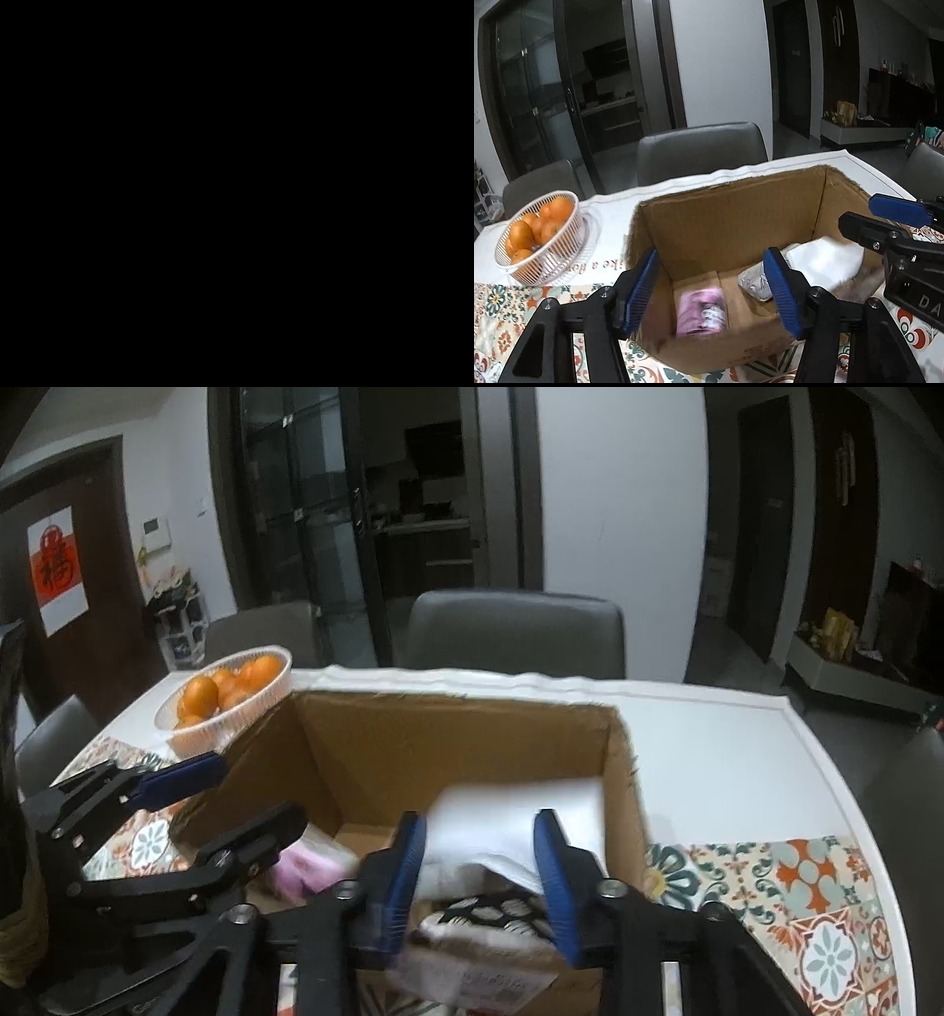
Is point column 589, row 229 out past 20cm from the camera? -> Yes.
Work out how far the open cardboard box @ column 731, row 211 is from the camera's viewpoint. I need it in cm. -> 23.6cm.
Is point column 799, row 89 more than 480cm from where the picture was taken? -> No.
